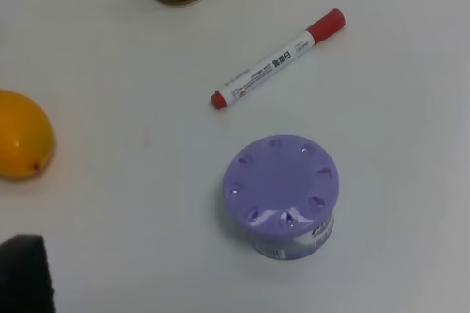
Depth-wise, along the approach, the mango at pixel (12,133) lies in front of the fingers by 29 centimeters.
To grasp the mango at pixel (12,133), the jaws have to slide left.
